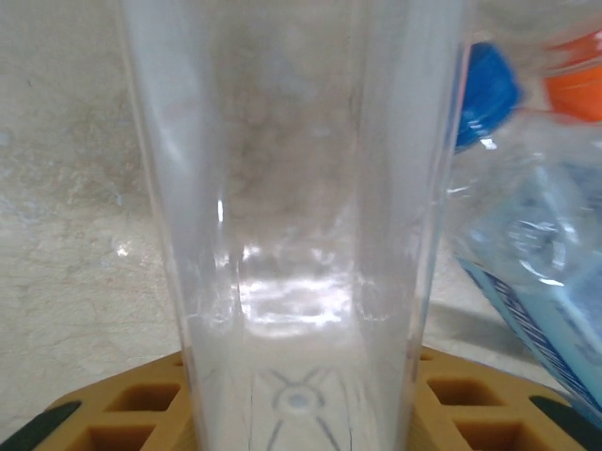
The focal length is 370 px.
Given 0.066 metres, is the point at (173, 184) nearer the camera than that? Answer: no
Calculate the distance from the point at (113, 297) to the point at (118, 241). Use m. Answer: about 0.024 metres
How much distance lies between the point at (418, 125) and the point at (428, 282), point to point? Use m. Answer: about 0.067 metres
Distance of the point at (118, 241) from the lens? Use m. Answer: about 0.140 metres
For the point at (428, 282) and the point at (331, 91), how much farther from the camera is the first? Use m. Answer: about 0.024 metres
